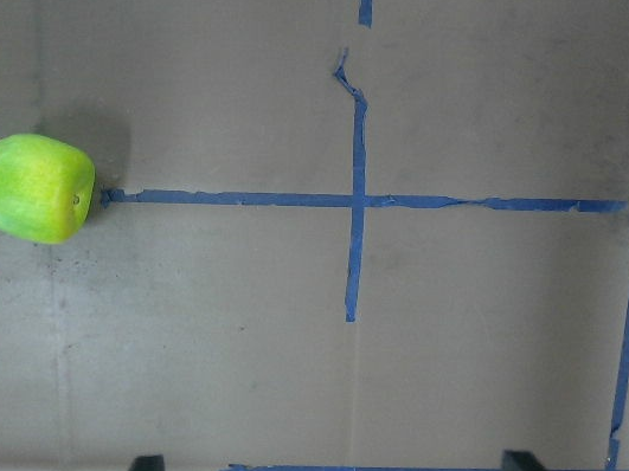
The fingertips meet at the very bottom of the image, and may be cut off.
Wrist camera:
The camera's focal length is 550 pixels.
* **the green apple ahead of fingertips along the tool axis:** 22.3 cm
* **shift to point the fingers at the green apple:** left: 18.6 cm / up: 9.7 cm
